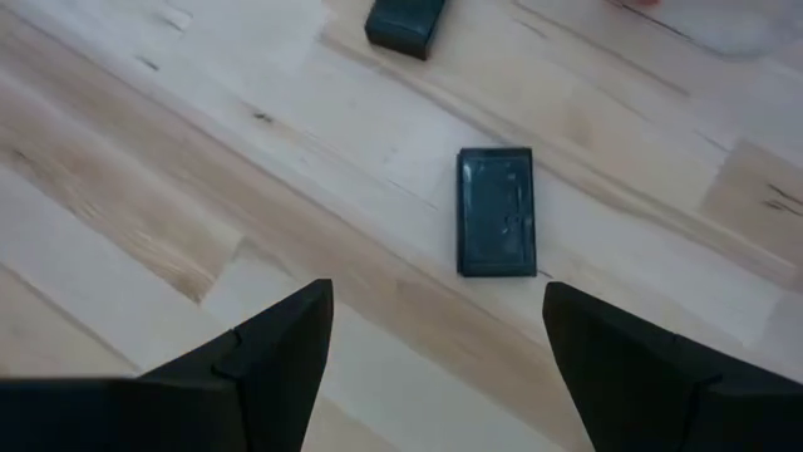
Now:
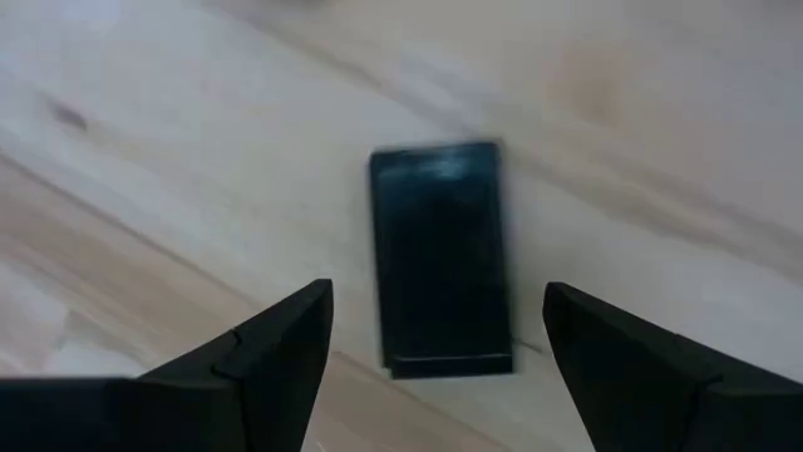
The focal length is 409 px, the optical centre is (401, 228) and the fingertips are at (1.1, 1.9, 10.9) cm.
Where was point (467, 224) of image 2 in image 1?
[513, 192]
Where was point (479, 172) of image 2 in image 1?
[521, 165]
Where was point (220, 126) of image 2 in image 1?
[357, 128]
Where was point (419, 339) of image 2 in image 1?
[481, 253]
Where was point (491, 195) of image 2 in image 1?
[527, 177]
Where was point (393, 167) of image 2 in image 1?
[472, 158]
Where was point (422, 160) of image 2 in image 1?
[488, 155]
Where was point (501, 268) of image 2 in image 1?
[532, 216]
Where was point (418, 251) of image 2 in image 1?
[484, 205]
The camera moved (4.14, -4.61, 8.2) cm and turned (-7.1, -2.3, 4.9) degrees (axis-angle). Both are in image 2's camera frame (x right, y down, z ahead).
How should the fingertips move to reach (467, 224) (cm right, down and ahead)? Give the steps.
In image 1: (513, 192)
Lens distortion: small
Corrected for the turn = (513, 192) rotated by (7.1, 2.3, -4.9) degrees = (528, 129)
Parallax in y = 129 - 224 = -95 px
Pixels from centre = 129 - 228 = -99 px
Depth = (focal length * move down - pixels from centre * move ahead) / parallax = (409 * (-4.61) - (-99) * 8.2) / (-95) = (-1885.49 - (-811.8)) / (-95) = -1073.69 / (-95) = 11.3 cm
Right of the camera = (x - centre x) * depth / focal length = (467 - 401) * 11.3 / 409 = 1.8 cm
Down from the camera = (y - centre y) * depth / focal length = (224 - 228) * 11.3 / 409 = -0.1 cm
From the fingertips = (right, down, depth) - fingertips = (1.8, -0.1, 11.3) - (1.1, 1.9, 10.9) = (0.7, -2.0, 0.4) cm
Between the fingers? maybe
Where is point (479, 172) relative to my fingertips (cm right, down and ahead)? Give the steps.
In image 1: (521, 165)
Lens distortion: small
Corrected for the turn = (521, 165) rotated by (7.1, 2.3, -4.9) degrees = (535, 99)
Parallax in y = 99 - 172 = -73 px
Pixels from centre = 99 - 228 = -129 px
Depth = (focal length * move down - pixels from centre * move ahead) / parallax = (409 * (-4.61) - (-129) * 8.2) / (-73) = (-1885.49 - (-1057.8)) / (-73) = -827.69 / (-73) = 11.3 cm
Right of the camera = (x - centre x) * depth / focal length = (479 - 401) * 11.3 / 409 = 2.2 cm
Down from the camera = (y - centre y) * depth / focal length = (172 - 228) * 11.3 / 409 = -1.5 cm
From the fingertips = (right, down, depth) - fingertips = (2.2, -1.5, 11.3) - (1.1, 1.9, 10.9) = (1.1, -3.4, 0.4) cm
Between the fingers? no
